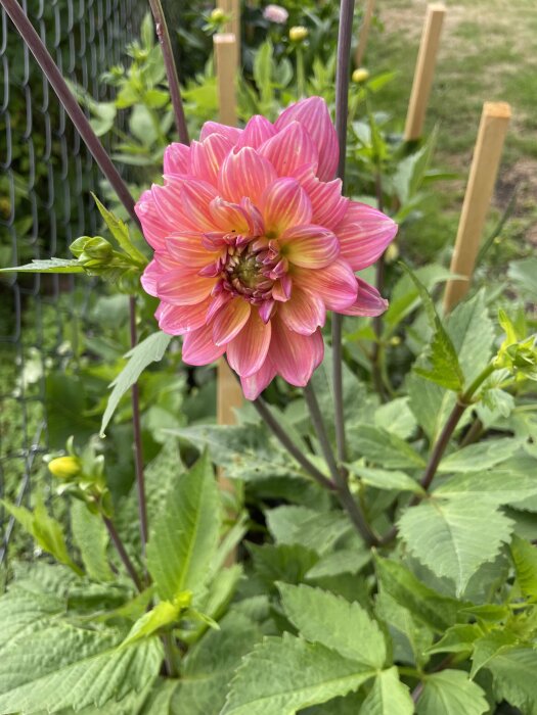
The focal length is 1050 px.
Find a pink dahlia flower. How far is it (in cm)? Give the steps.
Location: (259, 244)
Opposite edges: (249, 397), (267, 120)
Size in pixels = √((267 − 249)² + (397 − 120)²) = 278 px
Physical size ≈ 12.0 cm
Distance = focal length × physical size / size in pixels = 1050 × 12.0 / 278 = 45.3 cm
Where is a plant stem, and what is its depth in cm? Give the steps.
Location: (137, 430)
Opposite edges: (131, 295), (143, 555)
Size in pixels = √((143 − 131)² + (555 − 295)²) = 260 px
Physical size ≈ 14.4 cm
Distance = focal length × physical size / size in pixels = 1050 × 14.4 / 260 = 58.2 cm
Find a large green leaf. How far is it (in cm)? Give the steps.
Location: (291, 677)
Opposite edges: (231, 688), (373, 670)
Size in pixels = √((373 − 231)² + (688 − 670)²) = 143 px
Physical size ≈ 7.3 cm
Distance = focal length × physical size / size in pixels = 1050 × 7.3 / 143 = 53.6 cm
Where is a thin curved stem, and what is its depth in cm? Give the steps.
Location: (339, 472)
Opposite edges: (304, 388), (369, 545)
Size in pixels = √((369 − 304)² + (545 − 388)²) = 170 px
Physical size ≈ 9.9 cm
Distance = focal length × physical size / size in pixels = 1050 × 9.9 / 170 = 61.1 cm
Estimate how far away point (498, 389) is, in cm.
50.9
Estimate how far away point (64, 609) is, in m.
0.593
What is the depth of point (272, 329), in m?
0.469
